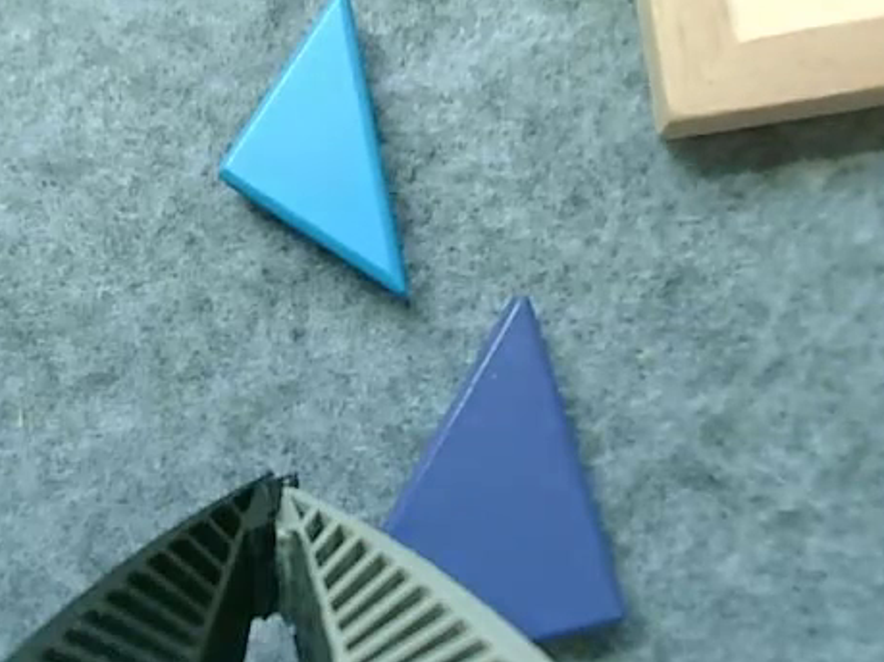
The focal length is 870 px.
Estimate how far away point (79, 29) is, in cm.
14.7
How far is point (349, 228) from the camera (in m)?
0.13
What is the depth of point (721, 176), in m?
0.13
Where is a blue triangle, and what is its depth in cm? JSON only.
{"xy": [303, 158], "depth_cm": 12.8}
